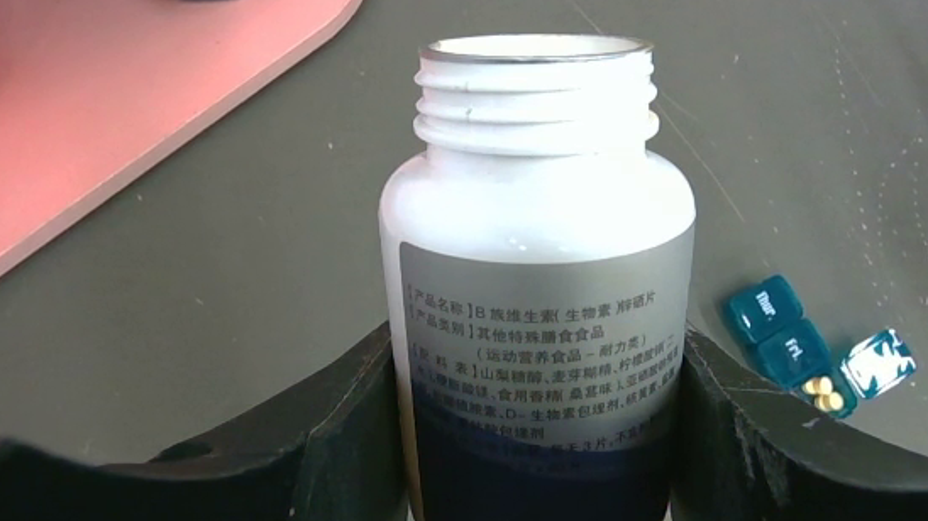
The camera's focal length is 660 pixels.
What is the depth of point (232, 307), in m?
0.35
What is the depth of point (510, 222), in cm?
9.2
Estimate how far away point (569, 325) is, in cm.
9.5
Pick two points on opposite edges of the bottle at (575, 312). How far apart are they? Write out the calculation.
Physical size ≈ 4.8 cm
Opposite edges: (390, 312), (684, 312)
Size in the image = 684 − 390 = 294 px
